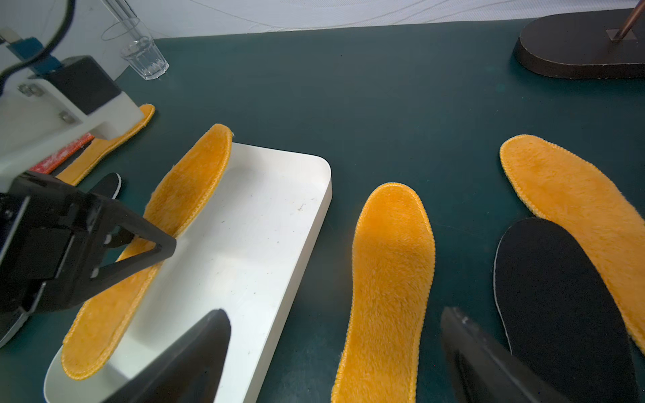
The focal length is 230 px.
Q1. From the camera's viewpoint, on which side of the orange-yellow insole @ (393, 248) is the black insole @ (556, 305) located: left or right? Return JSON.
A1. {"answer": "right"}

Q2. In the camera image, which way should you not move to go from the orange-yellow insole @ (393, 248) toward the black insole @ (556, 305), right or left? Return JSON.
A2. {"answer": "left"}

